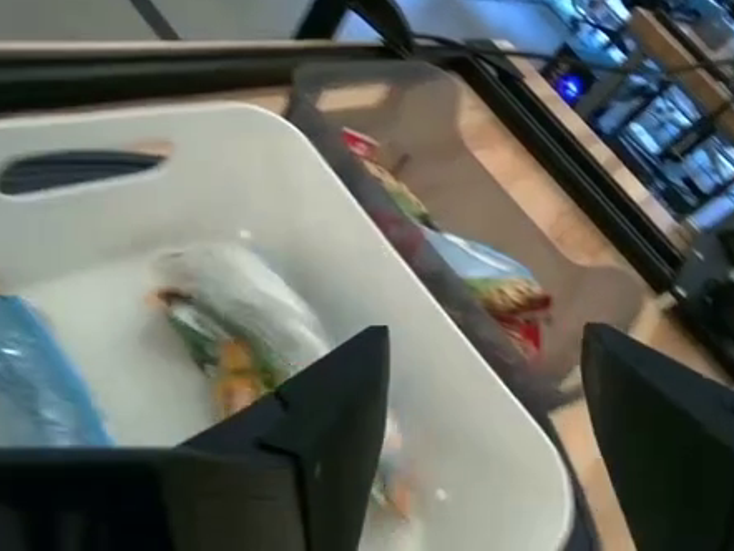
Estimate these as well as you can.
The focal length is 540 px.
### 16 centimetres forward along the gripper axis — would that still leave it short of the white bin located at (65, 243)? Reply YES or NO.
NO.

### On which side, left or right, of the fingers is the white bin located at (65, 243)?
Left, as far as I can tell.

